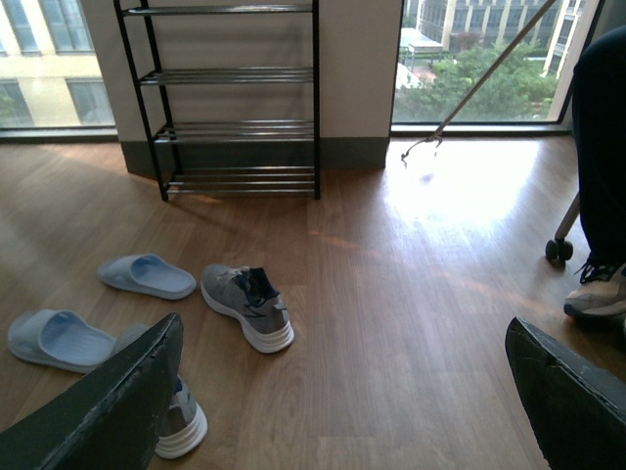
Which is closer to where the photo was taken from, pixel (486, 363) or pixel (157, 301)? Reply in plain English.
Pixel (486, 363), it seems.
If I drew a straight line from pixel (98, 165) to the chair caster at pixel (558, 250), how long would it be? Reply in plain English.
About 160.9 cm.
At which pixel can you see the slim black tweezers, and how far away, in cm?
The camera can't see the slim black tweezers from here.
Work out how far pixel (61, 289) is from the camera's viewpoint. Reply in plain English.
91.1 cm from the camera.
